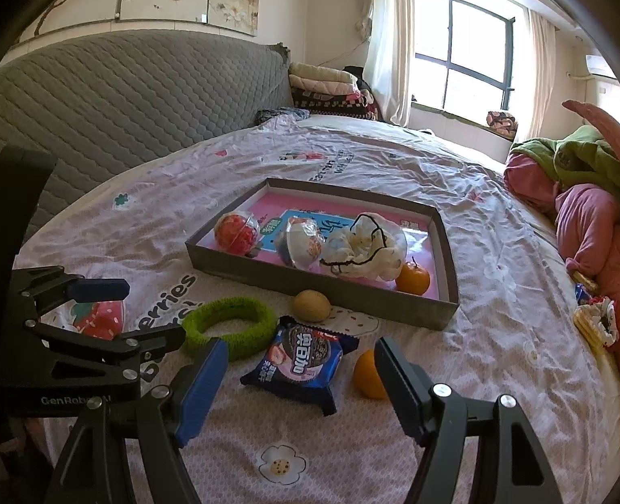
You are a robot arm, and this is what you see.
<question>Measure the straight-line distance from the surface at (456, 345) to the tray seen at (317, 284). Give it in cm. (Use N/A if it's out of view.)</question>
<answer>15.0 cm.</answer>
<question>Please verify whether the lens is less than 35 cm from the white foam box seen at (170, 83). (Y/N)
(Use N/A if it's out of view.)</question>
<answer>N/A</answer>
